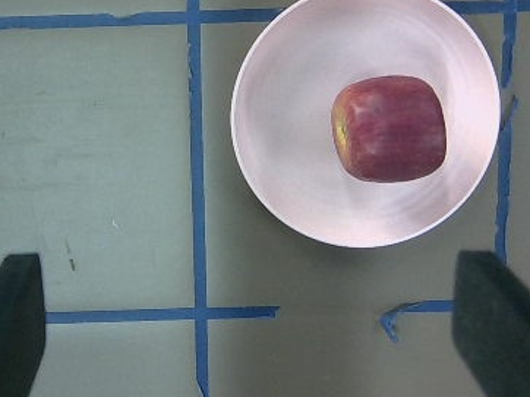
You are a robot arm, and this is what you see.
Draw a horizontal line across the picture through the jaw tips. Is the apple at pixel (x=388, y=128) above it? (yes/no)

Yes.

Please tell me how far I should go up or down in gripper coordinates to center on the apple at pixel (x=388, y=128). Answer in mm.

It's 36 millimetres down in the gripper's frame.

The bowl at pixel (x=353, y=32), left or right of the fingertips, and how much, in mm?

96 millimetres right, roughly.

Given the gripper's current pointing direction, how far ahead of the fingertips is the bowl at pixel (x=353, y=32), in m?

0.365 metres in the pointing direction.

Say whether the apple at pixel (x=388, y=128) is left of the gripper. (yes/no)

No

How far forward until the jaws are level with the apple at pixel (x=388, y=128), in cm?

That'd be 28.8 centimetres.

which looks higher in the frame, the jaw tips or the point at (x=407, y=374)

In the frame, the jaw tips appear higher than the point at (x=407, y=374).

